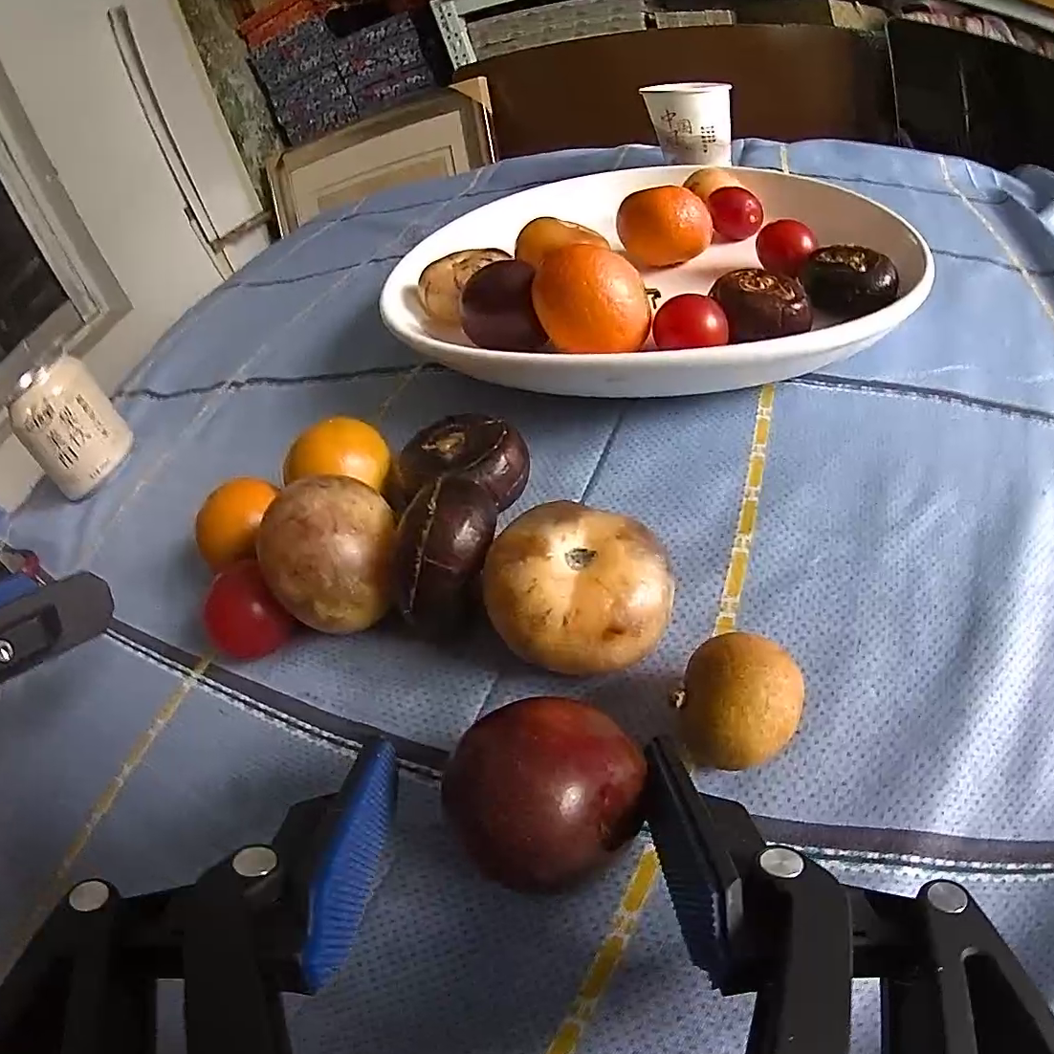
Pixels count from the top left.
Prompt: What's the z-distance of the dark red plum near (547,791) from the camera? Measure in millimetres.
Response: Its depth is about 95 mm.

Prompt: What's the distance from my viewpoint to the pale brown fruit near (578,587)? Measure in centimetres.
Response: Around 12.6 cm.

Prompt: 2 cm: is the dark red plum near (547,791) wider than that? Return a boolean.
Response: true

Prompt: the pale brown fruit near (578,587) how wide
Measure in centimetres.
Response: Just about 4.3 cm.

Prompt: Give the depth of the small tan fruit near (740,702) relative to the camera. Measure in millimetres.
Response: 107 mm, roughly.

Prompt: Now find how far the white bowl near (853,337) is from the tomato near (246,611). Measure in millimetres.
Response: Looks like 200 mm.

